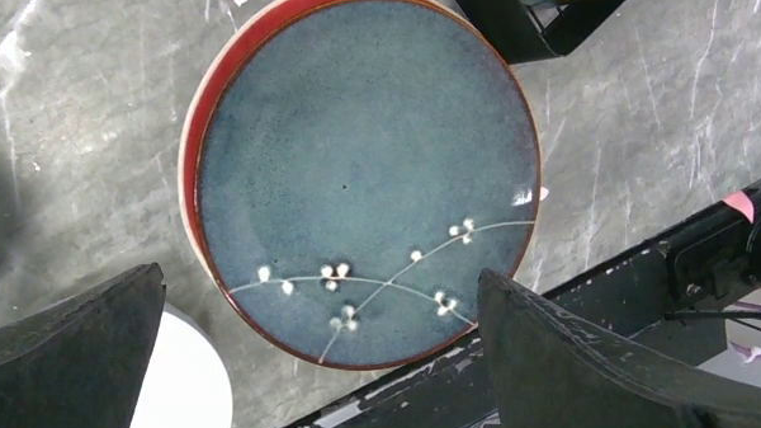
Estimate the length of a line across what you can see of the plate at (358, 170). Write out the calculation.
True span ~ 20.6 cm
Edges: (250, 323), (467, 24)
Apparent span = sqrt((467 - 250)**2 + (323 - 24)**2) = 369 px
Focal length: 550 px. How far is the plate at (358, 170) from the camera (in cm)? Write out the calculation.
Distance = focal length * true span / apparent span = 550 * 20.6 / 369 = 30.7 cm
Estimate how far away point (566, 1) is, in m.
0.318
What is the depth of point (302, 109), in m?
0.299
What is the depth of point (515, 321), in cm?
11.7
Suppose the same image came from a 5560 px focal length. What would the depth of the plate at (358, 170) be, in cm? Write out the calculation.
Distance = focal length * true span / apparent span = 5560 * 20.6 / 369 = 310.4 cm
